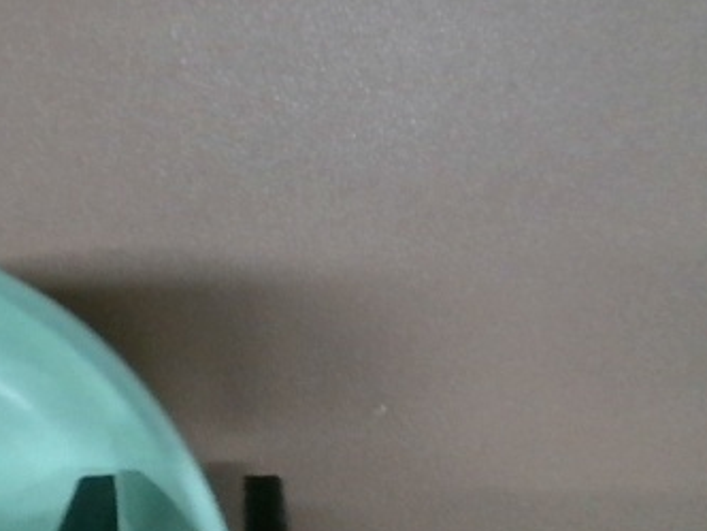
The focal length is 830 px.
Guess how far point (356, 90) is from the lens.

6.4 in

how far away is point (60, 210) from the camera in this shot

6.0 in

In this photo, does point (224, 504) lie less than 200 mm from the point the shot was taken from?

yes

